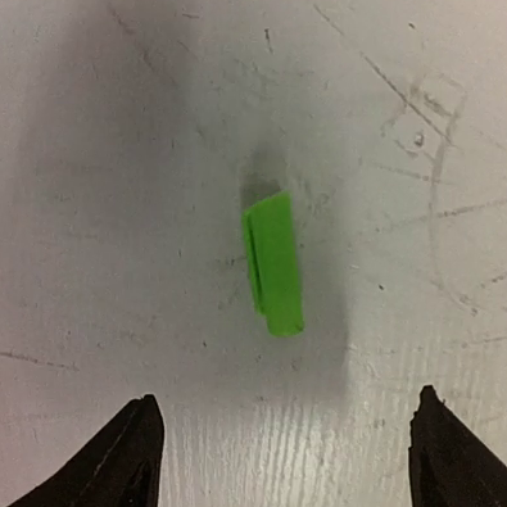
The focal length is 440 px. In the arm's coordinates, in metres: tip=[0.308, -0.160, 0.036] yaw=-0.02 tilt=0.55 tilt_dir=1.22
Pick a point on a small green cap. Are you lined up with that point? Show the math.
Small green cap: at (276, 265)
Where the gripper would land: (263, 363)
Offset right in the picture ≈ 0.003 m
Offset up in the picture ≈ 0.035 m
Picture right, in the arm's axes = (cos(yaw), sin(yaw)) = (cos(-0.02), sin(-0.02)) = (1.000, -0.020)
Picture up, in the arm's axes = (-sin(yaw), cos(yaw)) = (0.020, 1.000)
Move = offset right × picture right + offset up × picture up = 0.003 × (1.000, -0.020) + 0.035 × (0.020, 1.000) = (0.004, 0.035) m
Target = tip + move = (0.308, -0.160) + (0.004, 0.035) = (0.312, -0.125) m
Length of the move = √(0.004² + 0.035²) = 0.035 m
Lined up (within 0.02 m)? 0.035 ≥ 0.02, so no
